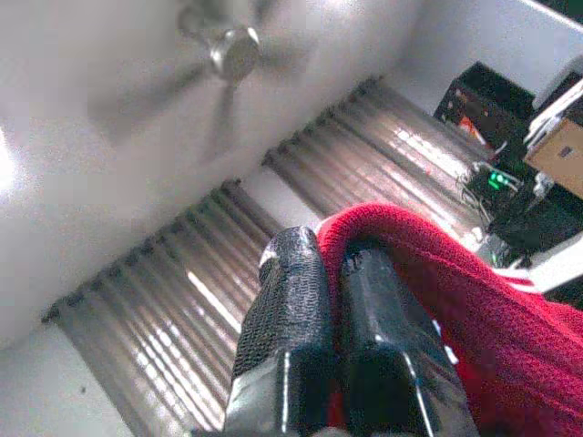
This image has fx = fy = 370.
[request] Where along the depth axis is pixel column 567, row 391, counting from the camera?
[reply] 7.0 centimetres.
[request] How far into the scene is pixel column 466, row 305, counting from the camera?
[reply] 8.0 centimetres.
[request] From the camera, how far is pixel column 318, row 294?
[reply] 6.5 centimetres.
[request] If I'm looking through this camera, how far away is pixel column 338, row 218?
[reply] 8.2 centimetres.
